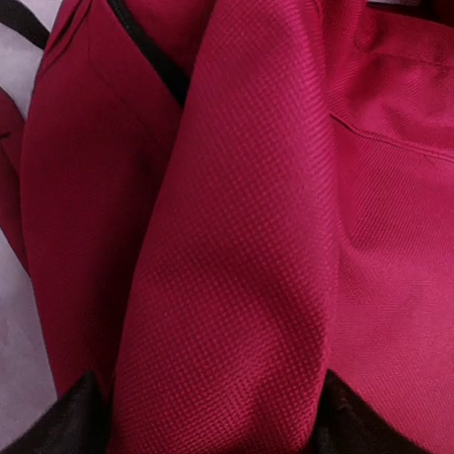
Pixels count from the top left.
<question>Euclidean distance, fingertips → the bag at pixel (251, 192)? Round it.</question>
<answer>It's 6 centimeters.</answer>
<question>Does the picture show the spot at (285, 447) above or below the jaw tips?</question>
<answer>In the picture, the spot at (285, 447) is below the jaw tips.</answer>
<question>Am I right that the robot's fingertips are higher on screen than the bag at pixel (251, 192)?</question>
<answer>No.</answer>
